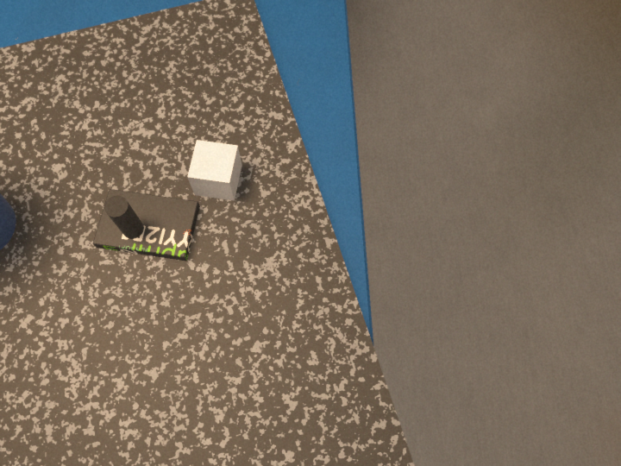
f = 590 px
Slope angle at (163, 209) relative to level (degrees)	0
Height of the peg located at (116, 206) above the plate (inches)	1.5
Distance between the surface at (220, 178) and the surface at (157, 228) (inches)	2.2
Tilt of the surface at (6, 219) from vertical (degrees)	6
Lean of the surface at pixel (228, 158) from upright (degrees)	90
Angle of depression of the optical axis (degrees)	69
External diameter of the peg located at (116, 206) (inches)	0.6
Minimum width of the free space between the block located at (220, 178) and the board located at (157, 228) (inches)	0.3
